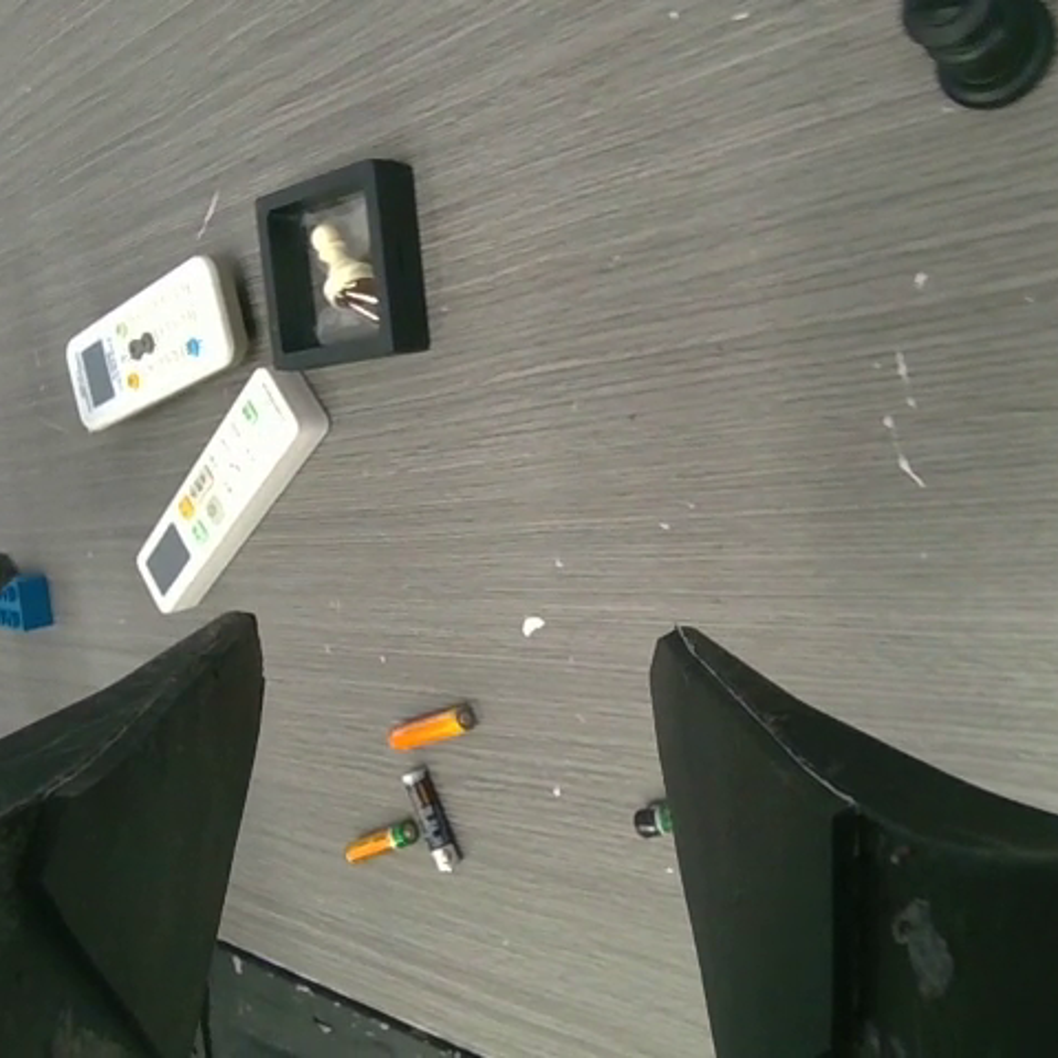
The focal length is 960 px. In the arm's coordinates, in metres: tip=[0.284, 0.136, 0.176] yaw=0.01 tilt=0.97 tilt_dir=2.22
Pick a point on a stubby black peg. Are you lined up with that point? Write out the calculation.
Stubby black peg: pixel (1010, 49)
Where the gripper would land if it went straight down: (841, 526)
Offset right in the picture ≈ 0.038 m
Offset up in the picture ≈ 0.116 m
Picture right, in the arm's axes = (cos(yaw), sin(yaw)) = (cos(0.01), sin(0.01)) = (1.000, 0.010)
Picture up, in the arm's axes = (-sin(yaw), cos(yaw)) = (-0.010, 1.000)
Move = offset right × picture right + offset up × picture up = 0.038 × (1.000, 0.010) + 0.116 × (-0.010, 1.000) = (0.037, 0.116) m
Target = tip + move = (0.284, 0.136) + (0.037, 0.116) = (0.321, 0.252) m
Distance to move = √(0.037² + 0.116²) = 0.122 m
Lined up (within 0.02 m)? 0.122 ≥ 0.02, so no
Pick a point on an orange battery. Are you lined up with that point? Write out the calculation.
Orange battery: pixel (439, 726)
Where the gripper would land if it went straight down: (841, 526)
Offset right in the picture ≈ -0.149 m
Offset up in the picture ≈ -0.094 m
Picture right, in the arm's axes = (cos(yaw), sin(yaw)) = (cos(0.01), sin(0.01)) = (1.000, 0.010)
Picture up, in the arm's axes = (-sin(yaw), cos(yaw)) = (-0.010, 1.000)
Move = offset right × picture right + offset up × picture up = -0.149 × (1.000, 0.010) + (-0.094) × (-0.010, 1.000) = (-0.148, -0.095) m
Target = tip + move = (0.284, 0.136) + (-0.148, -0.095) = (0.136, 0.041) m
Distance to move = √((-0.148)² + (-0.095)²) = 0.176 m
Lined up (within 0.02 m)? 0.176 ≥ 0.02, so no
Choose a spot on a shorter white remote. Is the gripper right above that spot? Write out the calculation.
Shorter white remote: pixel (272, 430)
Where the gripper would land if it went straight down: (841, 526)
Offset right in the picture ≈ -0.227 m
Offset up in the picture ≈ 0.019 m
Picture right, in the arm's axes = (cos(yaw), sin(yaw)) = (cos(0.01), sin(0.01)) = (1.000, 0.010)
Picture up, in the arm's axes = (-sin(yaw), cos(yaw)) = (-0.010, 1.000)
Move = offset right × picture right + offset up × picture up = -0.227 × (1.000, 0.010) + 0.019 × (-0.010, 1.000) = (-0.227, 0.017) m
Target = tip + move = (0.284, 0.136) + (-0.227, 0.017) = (0.057, 0.153) m
Distance to move = √((-0.227)² + 0.017²) = 0.228 m
Lined up (within 0.02 m)? 0.228 ≥ 0.02, so no
